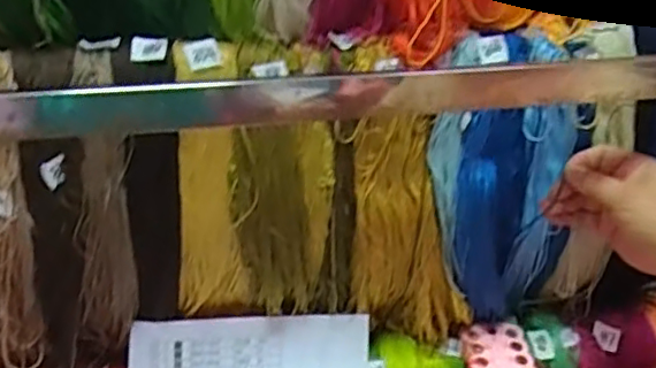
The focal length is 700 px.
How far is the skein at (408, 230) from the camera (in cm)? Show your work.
Edge pixels: (377, 117), (423, 342)
True size ≈ 20.5 cm
Size in pixels = √((423 - 377)² + (342 - 117)²) = 230 px
Depth = focal length · true size / size in pixels = 700 · 20.5 / 230 = 62.4 cm
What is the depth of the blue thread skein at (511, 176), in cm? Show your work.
Edge pixels: (513, 33), (484, 320)
True size ≈ 25.6 cm
Size in pixels = √((513 - 484)² + (320 - 33)²) = 288 px
Depth = focal length · true size / size in pixels = 700 · 25.6 / 288 = 62.2 cm
